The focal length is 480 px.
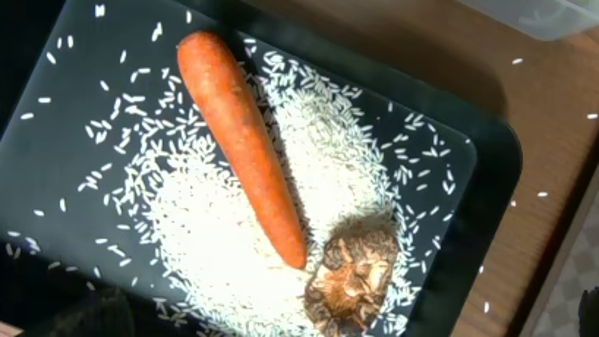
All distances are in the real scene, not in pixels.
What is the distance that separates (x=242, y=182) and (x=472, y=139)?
0.13m

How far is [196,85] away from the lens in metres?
0.25

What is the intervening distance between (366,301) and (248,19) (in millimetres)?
163

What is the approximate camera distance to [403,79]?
0.796ft

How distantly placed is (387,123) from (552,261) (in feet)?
0.43

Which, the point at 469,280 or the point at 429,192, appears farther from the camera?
the point at 429,192

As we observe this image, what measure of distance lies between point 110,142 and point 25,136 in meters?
0.04

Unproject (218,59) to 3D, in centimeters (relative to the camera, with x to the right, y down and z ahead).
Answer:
(-4.0, -5.6, 24.6)

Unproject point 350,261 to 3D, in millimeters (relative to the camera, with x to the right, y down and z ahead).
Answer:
(28, 49, 255)

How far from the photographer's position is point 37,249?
0.28 m

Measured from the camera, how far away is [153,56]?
0.896 ft

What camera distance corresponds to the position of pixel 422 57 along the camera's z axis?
27.1 centimetres

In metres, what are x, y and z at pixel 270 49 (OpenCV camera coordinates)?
(-0.016, -0.068, 0.270)

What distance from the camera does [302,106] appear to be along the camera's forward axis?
0.27m

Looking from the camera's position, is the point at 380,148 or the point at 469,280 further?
the point at 380,148

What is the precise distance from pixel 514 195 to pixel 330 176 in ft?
0.36

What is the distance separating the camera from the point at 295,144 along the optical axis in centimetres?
27.2

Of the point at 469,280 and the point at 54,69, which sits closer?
the point at 469,280

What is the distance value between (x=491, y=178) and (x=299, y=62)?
0.417 ft

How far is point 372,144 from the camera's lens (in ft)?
0.89

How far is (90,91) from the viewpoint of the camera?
10.83 inches
